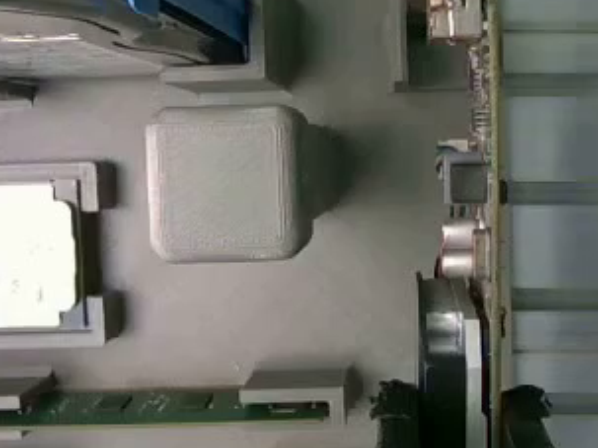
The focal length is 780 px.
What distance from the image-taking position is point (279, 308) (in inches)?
11.48

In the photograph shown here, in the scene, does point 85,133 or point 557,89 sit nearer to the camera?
point 557,89

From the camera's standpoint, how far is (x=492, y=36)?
13.9 cm

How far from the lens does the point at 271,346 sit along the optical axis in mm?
294

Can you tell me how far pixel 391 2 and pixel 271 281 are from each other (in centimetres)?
11.0

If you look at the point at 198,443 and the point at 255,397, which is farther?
the point at 198,443

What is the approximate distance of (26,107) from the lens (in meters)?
0.298

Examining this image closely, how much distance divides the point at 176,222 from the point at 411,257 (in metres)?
0.149

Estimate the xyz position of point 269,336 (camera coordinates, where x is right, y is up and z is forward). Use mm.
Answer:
(-10, -41, 293)

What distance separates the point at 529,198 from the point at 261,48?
0.112m

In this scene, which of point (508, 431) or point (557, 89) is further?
point (557, 89)

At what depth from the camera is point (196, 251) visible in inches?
5.83

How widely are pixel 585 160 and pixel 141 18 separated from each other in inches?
6.73

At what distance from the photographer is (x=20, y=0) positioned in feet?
0.495

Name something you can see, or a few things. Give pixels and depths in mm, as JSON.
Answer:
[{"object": "gpu", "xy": [466, 192], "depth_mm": 152}]

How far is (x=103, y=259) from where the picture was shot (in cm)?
30.0

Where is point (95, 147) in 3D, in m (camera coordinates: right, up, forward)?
(-0.073, 0.028, 0.296)

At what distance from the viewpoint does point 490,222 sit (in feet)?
0.492
